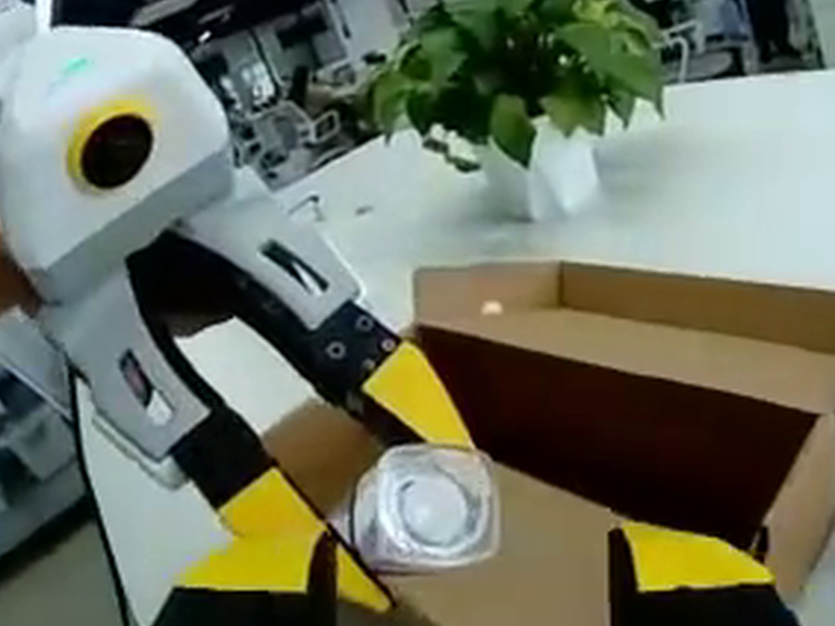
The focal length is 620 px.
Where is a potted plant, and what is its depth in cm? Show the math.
Pixel: (511, 78)
Edge pixels: (430, 12), (597, 135)
Size in the image = √((597 - 430)² + (135 - 12)²) = 207 px
Physical size ≈ 23.6 cm
Depth = focal length · physical size / size in the image = 620 · 23.6 / 207 = 70.7 cm
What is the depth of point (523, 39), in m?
0.659
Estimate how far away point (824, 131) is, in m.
0.695
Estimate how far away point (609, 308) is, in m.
0.493
